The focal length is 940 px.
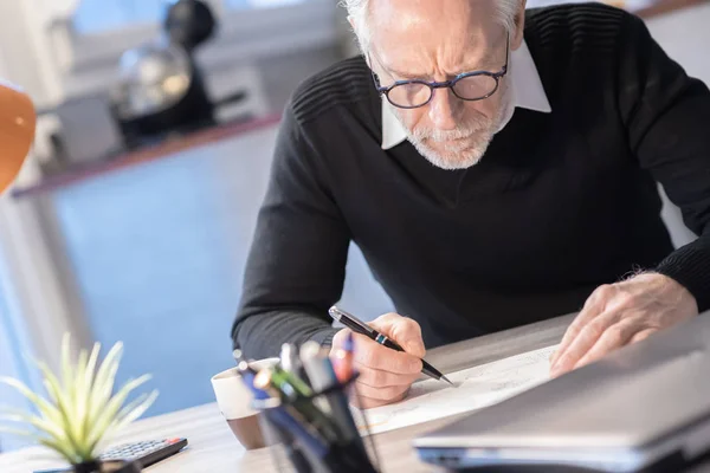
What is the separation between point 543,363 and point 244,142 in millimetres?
1982

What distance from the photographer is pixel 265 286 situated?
1.38 meters

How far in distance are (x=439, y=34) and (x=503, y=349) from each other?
0.40m

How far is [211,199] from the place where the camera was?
2.89 m

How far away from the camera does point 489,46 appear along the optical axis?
122cm

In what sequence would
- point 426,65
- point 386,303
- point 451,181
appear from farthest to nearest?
point 386,303, point 451,181, point 426,65

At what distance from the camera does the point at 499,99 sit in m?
1.30

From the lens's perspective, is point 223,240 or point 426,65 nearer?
point 426,65

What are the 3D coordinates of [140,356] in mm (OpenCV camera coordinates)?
(-664, 372, 2898)

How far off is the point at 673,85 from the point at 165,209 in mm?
1853

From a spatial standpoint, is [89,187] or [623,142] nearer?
[623,142]

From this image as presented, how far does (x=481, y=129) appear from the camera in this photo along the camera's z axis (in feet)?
4.18

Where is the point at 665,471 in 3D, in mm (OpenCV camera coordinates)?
(180, 136, 543)

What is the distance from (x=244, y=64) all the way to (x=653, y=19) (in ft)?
6.32

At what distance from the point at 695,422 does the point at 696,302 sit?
1.61 ft

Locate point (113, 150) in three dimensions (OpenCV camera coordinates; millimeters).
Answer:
(-755, -268, 2922)

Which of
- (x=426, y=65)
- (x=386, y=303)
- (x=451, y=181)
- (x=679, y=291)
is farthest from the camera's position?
(x=386, y=303)

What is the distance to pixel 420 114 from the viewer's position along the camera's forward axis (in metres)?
1.27

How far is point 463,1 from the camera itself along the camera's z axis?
3.89 ft

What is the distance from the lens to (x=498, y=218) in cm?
144

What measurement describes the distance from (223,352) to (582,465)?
8.21 feet

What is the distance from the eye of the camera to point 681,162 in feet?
4.49

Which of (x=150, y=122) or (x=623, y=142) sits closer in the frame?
(x=623, y=142)
